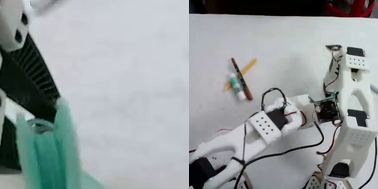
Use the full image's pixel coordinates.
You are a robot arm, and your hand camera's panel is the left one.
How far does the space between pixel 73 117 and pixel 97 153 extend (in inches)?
0.91

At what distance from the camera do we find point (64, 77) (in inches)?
8.26

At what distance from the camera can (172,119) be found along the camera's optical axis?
0.610 ft

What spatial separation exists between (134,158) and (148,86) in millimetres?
36

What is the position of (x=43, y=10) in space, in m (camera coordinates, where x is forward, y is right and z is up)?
(0.225, -0.028, 0.046)

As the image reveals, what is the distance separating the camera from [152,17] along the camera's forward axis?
0.203m

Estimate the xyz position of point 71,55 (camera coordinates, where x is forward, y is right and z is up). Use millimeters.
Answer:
(212, -12, 20)

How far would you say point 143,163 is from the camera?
7.28 inches

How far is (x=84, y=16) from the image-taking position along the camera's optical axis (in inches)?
8.49

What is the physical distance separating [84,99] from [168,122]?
4.5 cm

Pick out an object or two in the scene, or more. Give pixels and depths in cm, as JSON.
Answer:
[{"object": "green pouch", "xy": [50, 185], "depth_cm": 10.5}]

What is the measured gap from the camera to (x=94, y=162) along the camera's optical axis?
7.58 inches

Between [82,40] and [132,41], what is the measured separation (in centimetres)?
2.7

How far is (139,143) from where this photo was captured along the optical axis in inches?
7.40

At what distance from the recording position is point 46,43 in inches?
8.61
